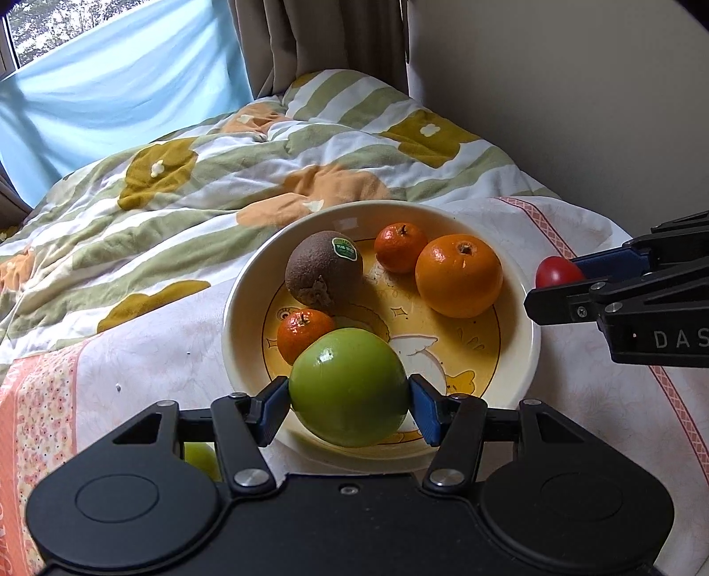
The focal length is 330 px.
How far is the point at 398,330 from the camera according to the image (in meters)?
0.217

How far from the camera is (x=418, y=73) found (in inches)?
39.93

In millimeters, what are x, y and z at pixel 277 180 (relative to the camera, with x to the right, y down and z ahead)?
(-148, -264, 639)

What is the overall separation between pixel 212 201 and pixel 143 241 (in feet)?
0.557

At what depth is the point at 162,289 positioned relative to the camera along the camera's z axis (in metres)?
0.505

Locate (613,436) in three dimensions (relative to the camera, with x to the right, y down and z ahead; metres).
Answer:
(0.181, 0.088, 0.159)

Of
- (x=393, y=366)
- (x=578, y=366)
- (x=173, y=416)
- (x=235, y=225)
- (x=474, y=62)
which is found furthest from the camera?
(x=474, y=62)

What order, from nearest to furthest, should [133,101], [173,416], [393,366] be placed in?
1. [173,416]
2. [393,366]
3. [133,101]

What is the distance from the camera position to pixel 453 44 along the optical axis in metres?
0.775

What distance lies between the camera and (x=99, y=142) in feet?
3.056

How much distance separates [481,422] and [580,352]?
17.5cm

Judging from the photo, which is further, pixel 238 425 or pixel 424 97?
pixel 424 97

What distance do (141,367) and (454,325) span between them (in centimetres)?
23.7

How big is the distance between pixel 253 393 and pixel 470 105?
1088 mm

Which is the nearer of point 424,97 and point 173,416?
point 173,416

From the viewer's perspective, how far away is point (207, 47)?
0.886 m

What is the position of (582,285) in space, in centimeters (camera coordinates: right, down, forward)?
(9.7, -0.9, 11.2)

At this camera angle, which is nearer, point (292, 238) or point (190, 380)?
point (190, 380)

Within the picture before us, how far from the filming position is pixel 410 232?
8.97 inches

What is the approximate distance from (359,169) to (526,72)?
56.2cm

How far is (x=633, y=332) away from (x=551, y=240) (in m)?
0.220

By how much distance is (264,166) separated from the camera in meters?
0.642

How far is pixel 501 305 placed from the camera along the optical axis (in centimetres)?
21.0
